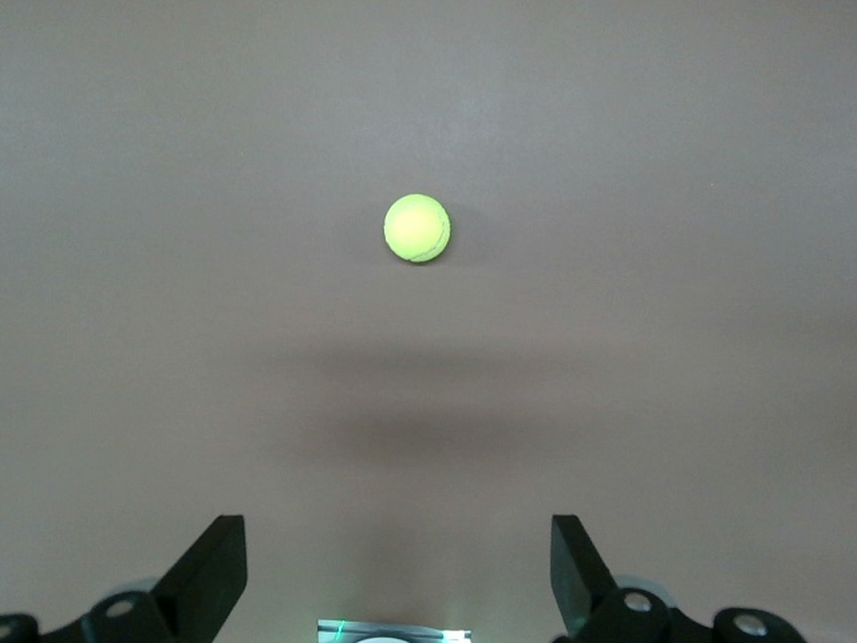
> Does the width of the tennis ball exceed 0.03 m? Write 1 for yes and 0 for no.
1
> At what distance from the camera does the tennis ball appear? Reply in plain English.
0.502 m.
